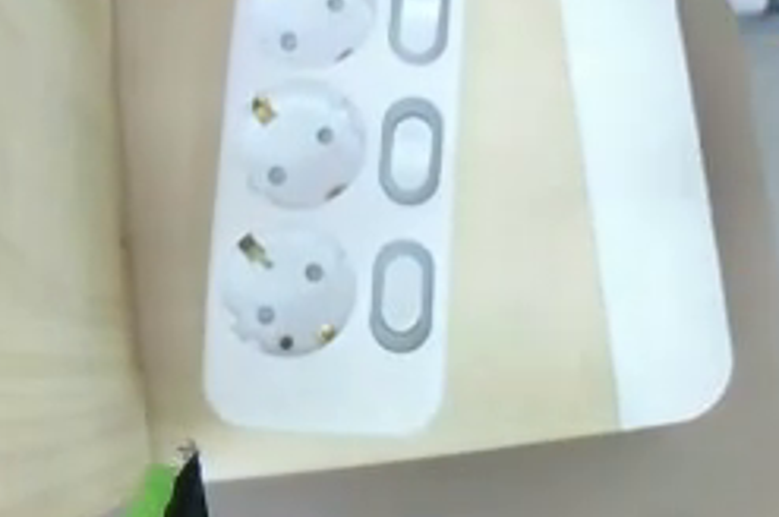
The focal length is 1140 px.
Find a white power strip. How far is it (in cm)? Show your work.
Location: (326, 313)
Endpoints: (221, 135), (454, 147)
Size in pixels = √((454 − 221)² + (147 − 135)²) = 233 px
True size ≈ 6.8 cm
Distance from the camera = focal length × true size / size in pixels = 1140 × 6.8 / 233 = 33.3 cm
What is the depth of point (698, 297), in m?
0.366
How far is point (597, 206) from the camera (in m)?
0.369
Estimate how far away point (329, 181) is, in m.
0.323
